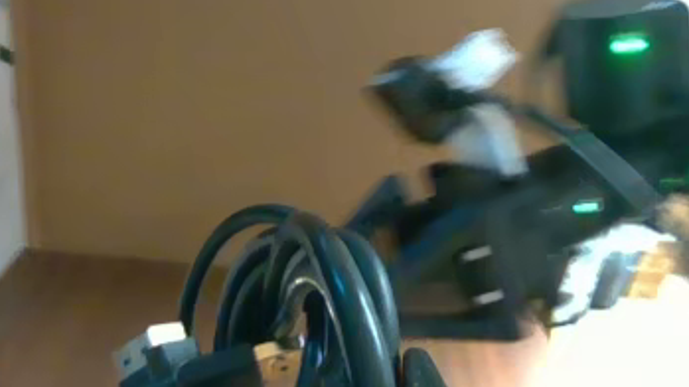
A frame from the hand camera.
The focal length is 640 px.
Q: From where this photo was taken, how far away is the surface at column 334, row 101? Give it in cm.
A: About 91.6 cm from the camera.
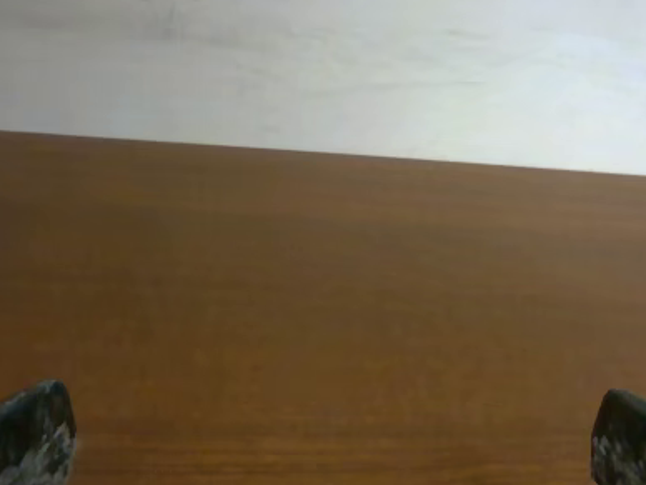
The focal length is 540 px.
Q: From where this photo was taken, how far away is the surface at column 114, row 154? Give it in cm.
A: About 58.5 cm from the camera.
